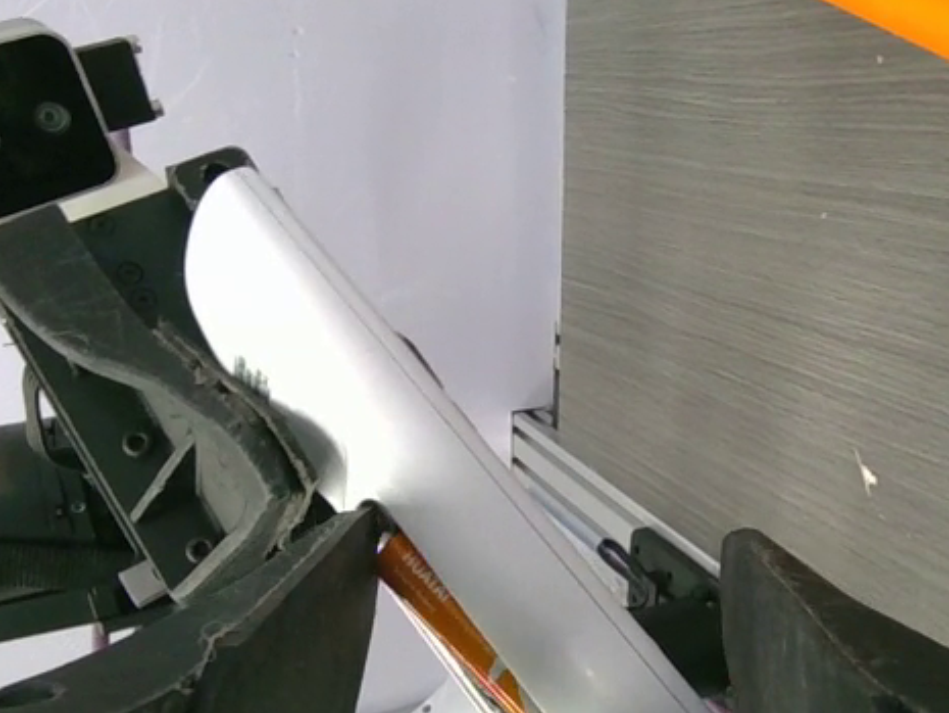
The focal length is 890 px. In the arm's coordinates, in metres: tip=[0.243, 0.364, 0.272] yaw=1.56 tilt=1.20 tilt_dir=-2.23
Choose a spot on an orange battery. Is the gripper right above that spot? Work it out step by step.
Orange battery: pixel (407, 573)
Where the gripper would land: (548, 541)
Gap right in the image ≈ -0.004 m
Gap up in the image ≈ -0.002 m
Image right, in the arm's axes = (cos(yaw), sin(yaw)) = (cos(1.56), sin(1.56)) = (0.011, 1.000)
Image up, in the arm's axes = (-sin(yaw), cos(yaw)) = (-1.000, 0.011)
Move = gap right × image right + gap up × image up = -0.004 × (0.011, 1.000) + (-0.002) × (-1.000, 0.011) = (0.002, -0.004) m
Goal = tip + move = (0.243, 0.364) + (0.002, -0.004) = (0.245, 0.360) m
Distance to move = √(0.002² + (-0.004)²) = 0.004 m
Lined up (within 0.02 m)? 0.004 < 0.02, so yes
